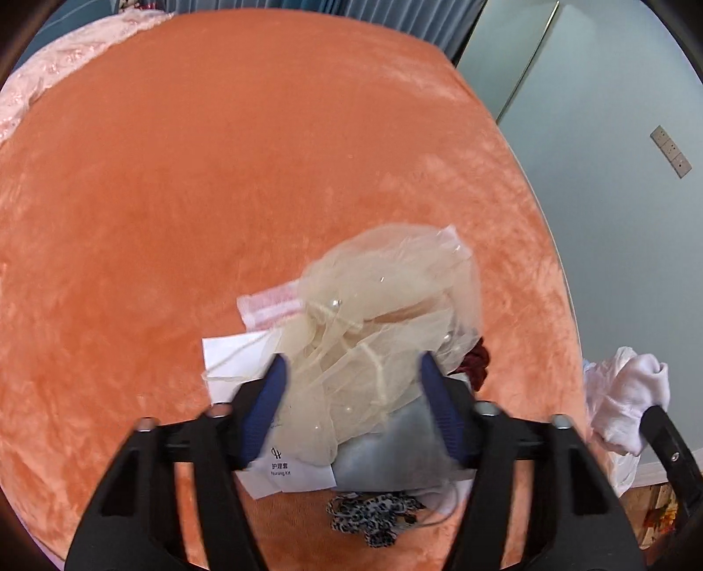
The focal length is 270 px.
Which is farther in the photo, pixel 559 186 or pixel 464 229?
pixel 559 186

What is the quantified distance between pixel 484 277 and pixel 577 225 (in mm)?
1204

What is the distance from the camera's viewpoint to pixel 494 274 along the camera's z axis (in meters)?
0.260

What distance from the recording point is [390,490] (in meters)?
0.124

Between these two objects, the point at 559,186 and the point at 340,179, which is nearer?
the point at 340,179

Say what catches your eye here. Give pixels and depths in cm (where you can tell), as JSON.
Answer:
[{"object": "white paper packet", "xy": [298, 470], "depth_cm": 13.4}, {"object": "dark red scrunchie", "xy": [476, 364], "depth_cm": 18.5}, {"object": "pink-striped wrapper", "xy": [268, 307], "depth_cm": 18.2}, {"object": "beige tulle net", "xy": [387, 307]}, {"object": "grey cloth", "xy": [387, 457], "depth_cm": 13.4}, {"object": "orange bedspread", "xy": [175, 175], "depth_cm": 21.4}]

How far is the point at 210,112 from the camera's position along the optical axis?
269mm

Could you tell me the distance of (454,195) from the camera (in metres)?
0.299

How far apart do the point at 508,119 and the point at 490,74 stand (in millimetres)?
363

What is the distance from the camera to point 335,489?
0.450 ft

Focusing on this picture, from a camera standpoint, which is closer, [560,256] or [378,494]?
[378,494]

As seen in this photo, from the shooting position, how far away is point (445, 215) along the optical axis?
0.911ft

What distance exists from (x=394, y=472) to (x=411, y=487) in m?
0.014

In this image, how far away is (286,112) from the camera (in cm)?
29.7

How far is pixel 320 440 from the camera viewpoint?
0.134 m

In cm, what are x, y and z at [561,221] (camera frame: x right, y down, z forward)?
(106.6, -32.7, 104.6)

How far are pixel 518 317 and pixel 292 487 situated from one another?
257 mm

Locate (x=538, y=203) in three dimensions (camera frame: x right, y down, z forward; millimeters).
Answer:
(1051, -463, 1206)
